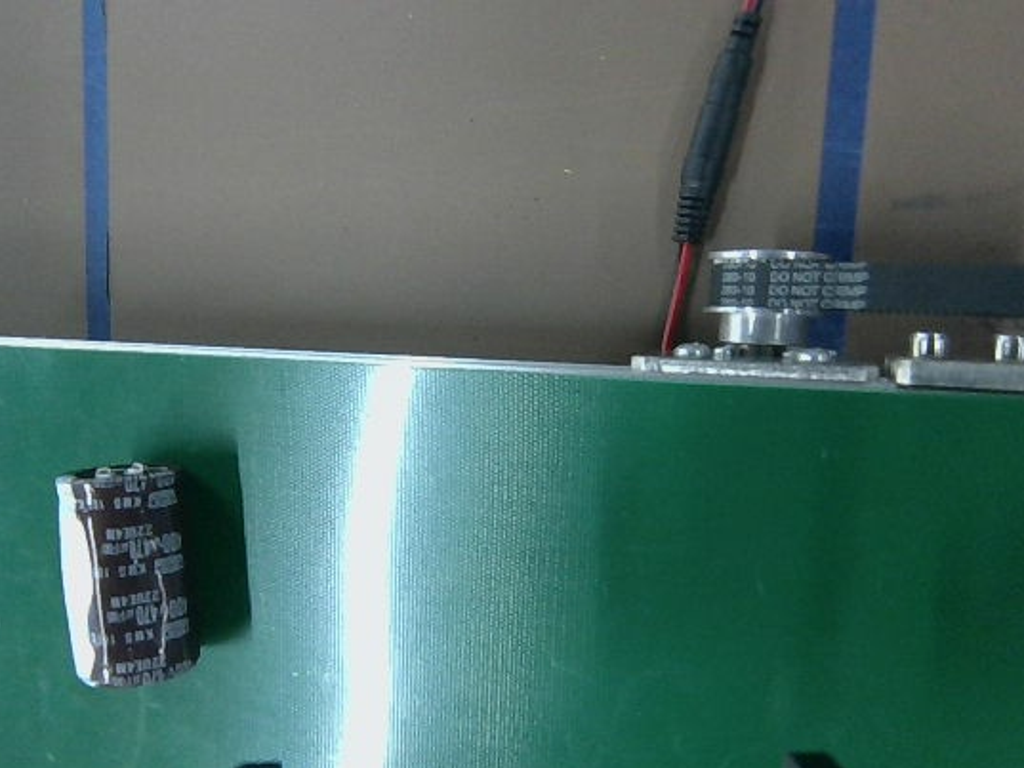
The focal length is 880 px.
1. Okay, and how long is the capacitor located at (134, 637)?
5.5 centimeters
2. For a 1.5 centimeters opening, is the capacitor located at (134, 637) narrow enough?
no
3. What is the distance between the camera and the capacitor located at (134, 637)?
21.9 centimeters
